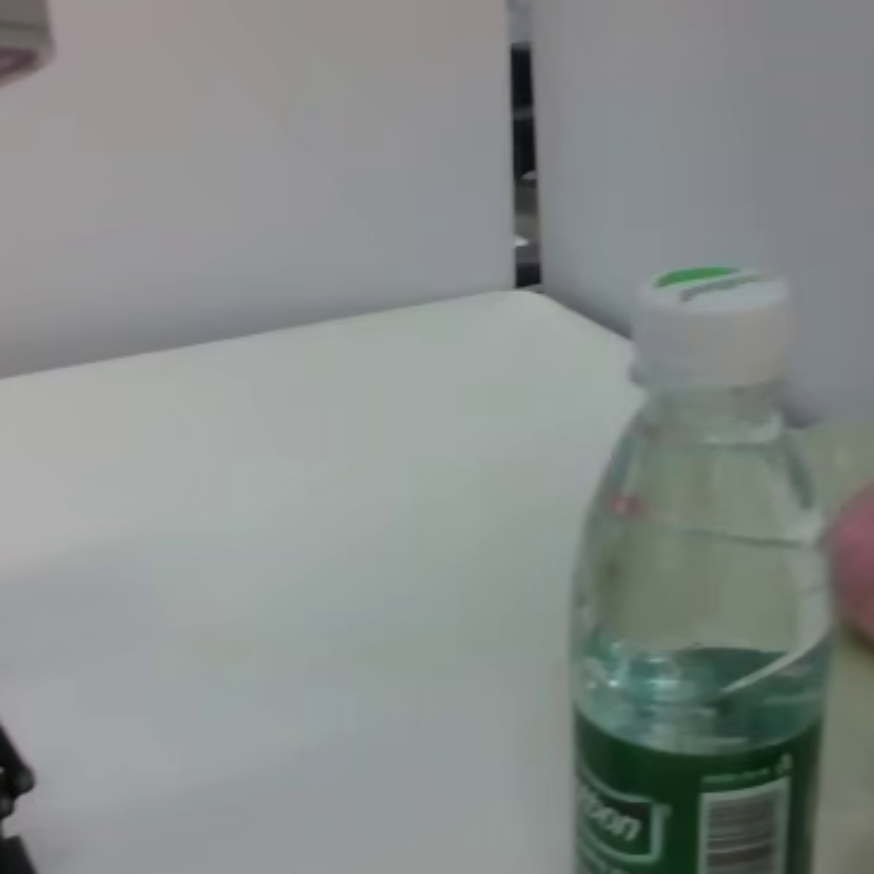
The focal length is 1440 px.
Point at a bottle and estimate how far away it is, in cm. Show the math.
Location: (700, 610)
Endpoints: (571, 638), (826, 652)
Span in the image = sqrt((826 - 571)^2 + (652 - 638)^2) = 255 px
Actual span ≈ 5.6 cm
Distance = focal length * actual span / span in the image = 1440 * 5.6 / 255 = 31.6 cm
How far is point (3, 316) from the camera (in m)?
0.83
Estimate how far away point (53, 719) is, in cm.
49.5
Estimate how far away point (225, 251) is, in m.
0.85
